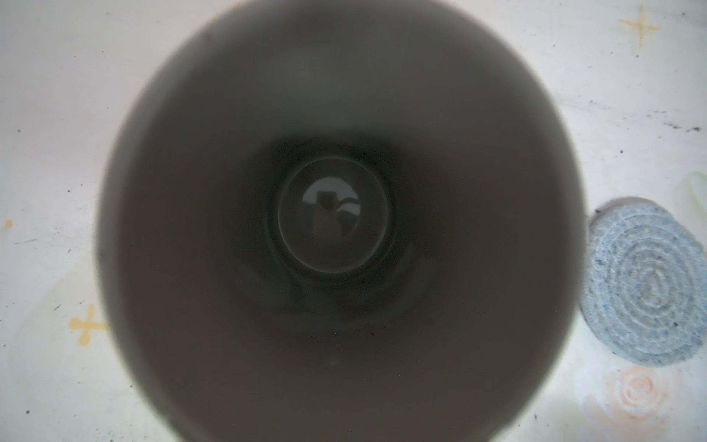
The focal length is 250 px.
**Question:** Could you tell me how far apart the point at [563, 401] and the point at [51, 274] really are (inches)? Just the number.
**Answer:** 14.0

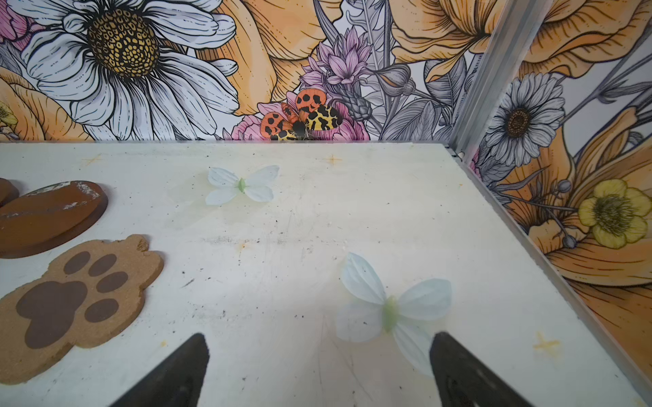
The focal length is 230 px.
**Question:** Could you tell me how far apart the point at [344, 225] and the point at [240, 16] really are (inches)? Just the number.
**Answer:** 12.4

